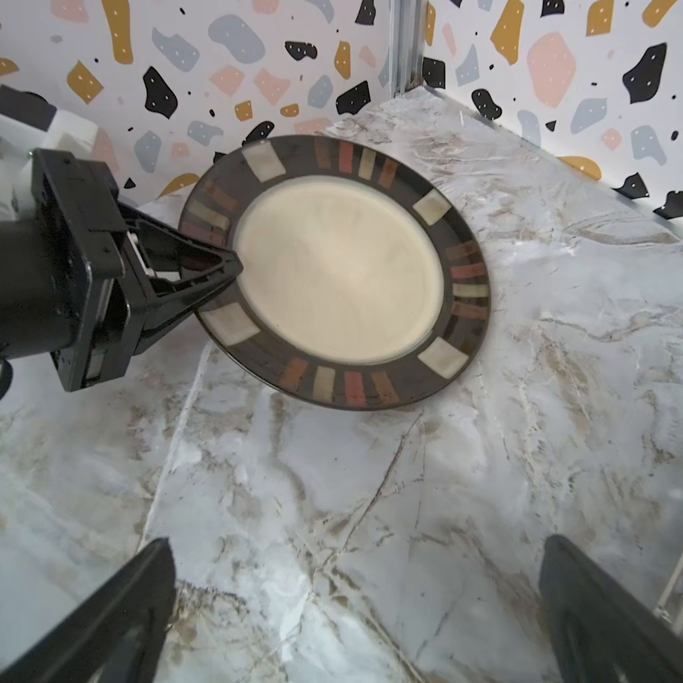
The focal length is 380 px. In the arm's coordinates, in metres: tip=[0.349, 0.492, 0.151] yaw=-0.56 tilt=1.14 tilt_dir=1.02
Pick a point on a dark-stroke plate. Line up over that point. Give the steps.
Dark-stroke plate: at (403, 380)
Going straight down, the gripper lands at: (362, 610)
Gap right in the image ≈ 0.028 m
Gap up in the image ≈ 0.112 m
Image right, in the arm's axes = (cos(yaw), sin(yaw)) = (cos(-0.56), sin(-0.56)) = (0.847, -0.531)
Image up, in the arm's axes = (-sin(yaw), cos(yaw)) = (0.531, 0.847)
Move = gap right · image right + gap up · image up = 0.028 · (0.847, -0.531) + 0.112 · (0.531, 0.847) = (0.083, 0.080) m
New position = tip + move = (0.349, 0.492) + (0.083, 0.080) = (0.432, 0.572) m
Length of the move = √(0.083² + 0.080²) = 0.115 m
Lined up already (within 0.02 m)? 0.115 ≥ 0.02, so no
